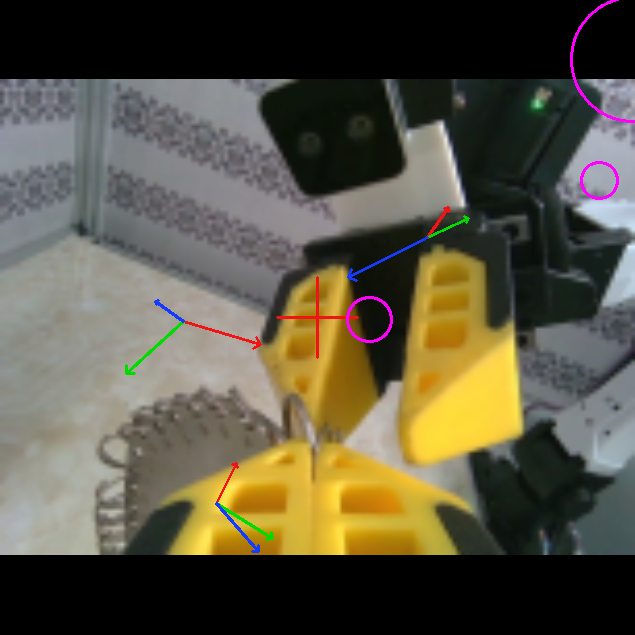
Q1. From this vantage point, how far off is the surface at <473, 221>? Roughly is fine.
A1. 127mm

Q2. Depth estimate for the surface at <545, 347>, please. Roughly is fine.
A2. 713mm

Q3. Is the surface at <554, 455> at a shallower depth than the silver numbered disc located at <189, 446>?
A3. no

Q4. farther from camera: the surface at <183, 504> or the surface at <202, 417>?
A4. the surface at <202, 417>

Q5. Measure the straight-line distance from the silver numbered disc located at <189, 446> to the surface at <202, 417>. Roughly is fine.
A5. 15mm

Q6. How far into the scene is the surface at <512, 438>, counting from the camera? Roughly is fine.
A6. 101mm

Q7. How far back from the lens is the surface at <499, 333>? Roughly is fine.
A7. 93mm

